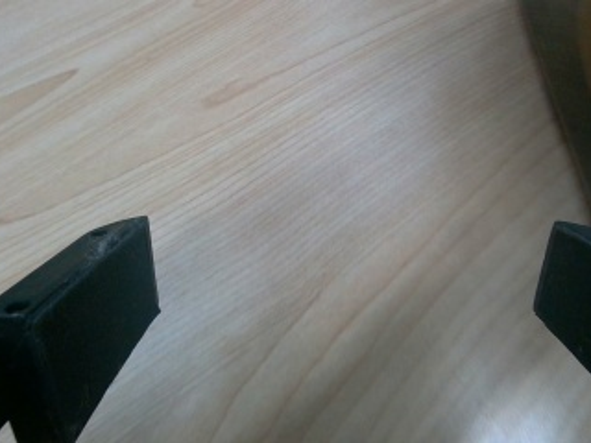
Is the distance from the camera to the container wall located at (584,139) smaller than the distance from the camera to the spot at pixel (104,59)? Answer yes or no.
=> Yes
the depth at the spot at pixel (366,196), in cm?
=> 15.1 cm
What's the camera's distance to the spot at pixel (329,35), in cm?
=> 18.6 cm
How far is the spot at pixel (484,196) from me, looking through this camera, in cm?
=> 14.9 cm
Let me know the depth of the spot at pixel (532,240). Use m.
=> 0.141 m
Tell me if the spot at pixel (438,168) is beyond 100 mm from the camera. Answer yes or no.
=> Yes
